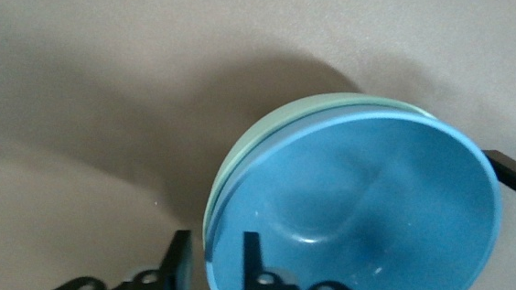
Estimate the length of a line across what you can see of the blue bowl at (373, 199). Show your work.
Real span ≈ 12.3 cm
Edge pixels: (213, 211), (499, 221)
Apparent span = √((499 - 213)² + (221 - 211)²) = 286 px
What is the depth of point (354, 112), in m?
0.136
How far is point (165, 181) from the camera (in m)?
0.212
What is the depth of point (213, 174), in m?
0.213
